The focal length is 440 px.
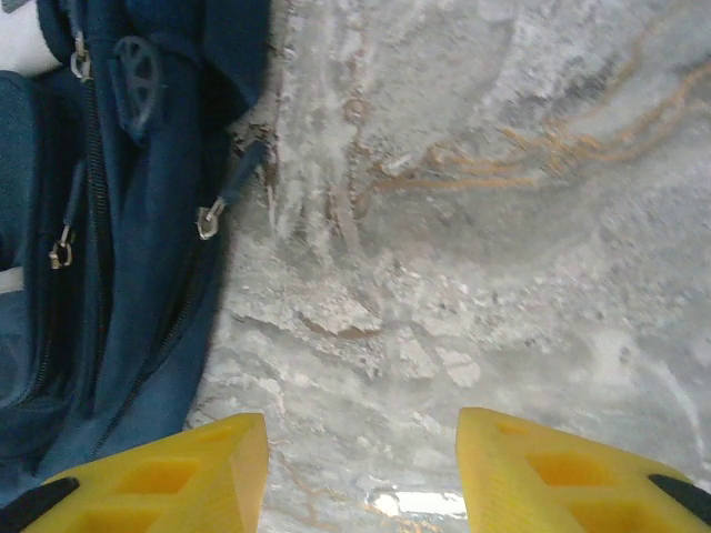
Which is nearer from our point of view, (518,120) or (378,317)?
(518,120)

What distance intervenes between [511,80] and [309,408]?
14.9 cm

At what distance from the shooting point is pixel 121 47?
0.152 meters

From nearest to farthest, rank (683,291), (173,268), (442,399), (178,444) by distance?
(178,444) < (683,291) < (442,399) < (173,268)

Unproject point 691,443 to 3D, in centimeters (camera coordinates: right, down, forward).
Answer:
(9.2, 4.9, 11.8)

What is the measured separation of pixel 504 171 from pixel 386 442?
110mm

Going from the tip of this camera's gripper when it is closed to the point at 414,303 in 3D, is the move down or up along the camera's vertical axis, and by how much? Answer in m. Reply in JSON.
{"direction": "up", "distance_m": 0.022}

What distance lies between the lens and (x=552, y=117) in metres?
0.130

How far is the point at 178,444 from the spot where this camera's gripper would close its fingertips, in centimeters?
3.7

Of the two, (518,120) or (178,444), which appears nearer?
(178,444)

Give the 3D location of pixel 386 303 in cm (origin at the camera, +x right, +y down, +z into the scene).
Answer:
(1.1, 1.4, 16.5)

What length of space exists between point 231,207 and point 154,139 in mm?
52

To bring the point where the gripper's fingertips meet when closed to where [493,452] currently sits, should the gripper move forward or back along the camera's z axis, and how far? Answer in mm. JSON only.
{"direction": "back", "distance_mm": 22}

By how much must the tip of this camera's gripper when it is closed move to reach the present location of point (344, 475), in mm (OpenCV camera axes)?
(-6, 52, 88)

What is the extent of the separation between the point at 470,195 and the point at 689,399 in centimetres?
8.5

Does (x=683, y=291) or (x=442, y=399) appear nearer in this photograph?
(x=683, y=291)

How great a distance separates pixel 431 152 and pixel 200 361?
149 mm

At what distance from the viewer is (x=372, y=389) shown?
17.1cm

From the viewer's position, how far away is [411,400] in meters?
0.163

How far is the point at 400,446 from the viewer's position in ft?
0.547

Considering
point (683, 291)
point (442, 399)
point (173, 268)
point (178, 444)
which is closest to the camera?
point (178, 444)

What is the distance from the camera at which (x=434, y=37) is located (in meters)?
0.147

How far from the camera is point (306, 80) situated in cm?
17.7

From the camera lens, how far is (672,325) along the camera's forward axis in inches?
4.68

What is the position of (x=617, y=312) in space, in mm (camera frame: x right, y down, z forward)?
(76, 13, 126)

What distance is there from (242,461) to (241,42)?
6.23 inches

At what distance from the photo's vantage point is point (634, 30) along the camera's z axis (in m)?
0.118
